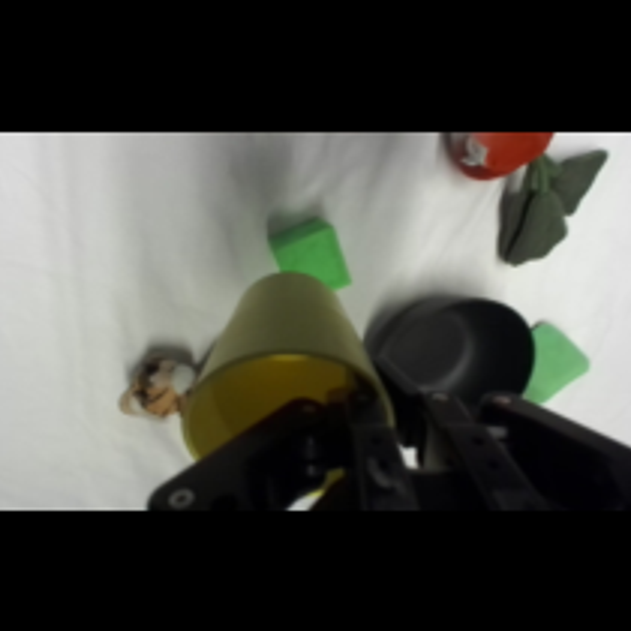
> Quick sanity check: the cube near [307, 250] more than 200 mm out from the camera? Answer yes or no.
Yes.
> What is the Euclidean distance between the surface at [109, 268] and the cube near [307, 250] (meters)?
About 0.184 m.
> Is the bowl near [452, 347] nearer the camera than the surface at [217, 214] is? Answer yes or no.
No.
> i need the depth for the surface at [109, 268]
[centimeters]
About 33.2 cm.
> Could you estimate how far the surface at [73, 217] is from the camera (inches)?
About 12.2 in.
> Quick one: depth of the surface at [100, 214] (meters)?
About 0.314 m.
